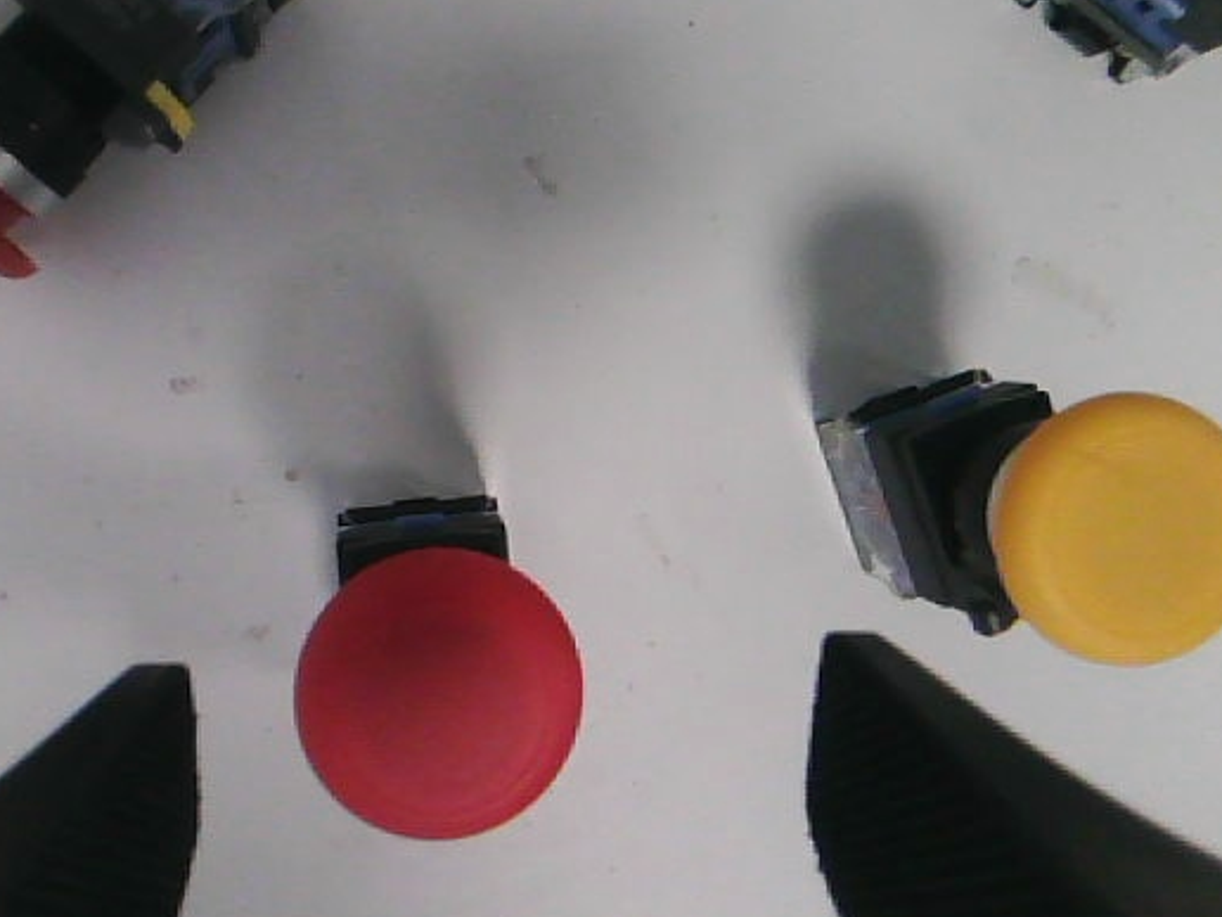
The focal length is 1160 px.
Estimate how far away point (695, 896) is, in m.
0.237
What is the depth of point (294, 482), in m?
0.226
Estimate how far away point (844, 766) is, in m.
0.108
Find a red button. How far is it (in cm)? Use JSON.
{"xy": [439, 685], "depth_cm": 15.7}
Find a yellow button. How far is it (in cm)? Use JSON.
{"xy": [1123, 520], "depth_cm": 16.4}
